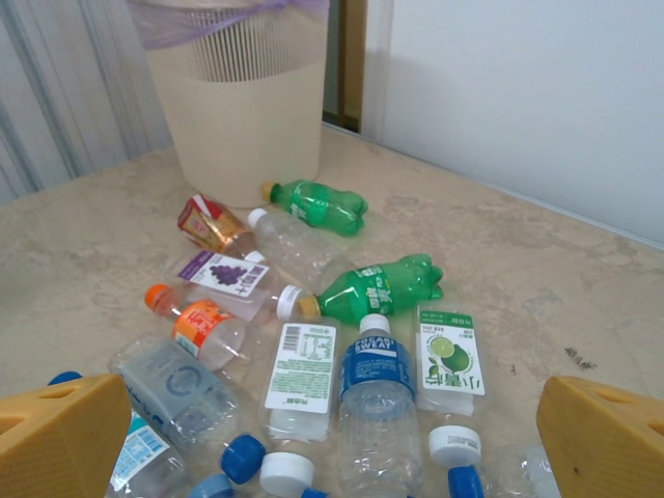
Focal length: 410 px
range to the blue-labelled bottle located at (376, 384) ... 330 millimetres.
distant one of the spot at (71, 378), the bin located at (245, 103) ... The bin located at (245, 103).
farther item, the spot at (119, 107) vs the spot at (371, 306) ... The spot at (119, 107).
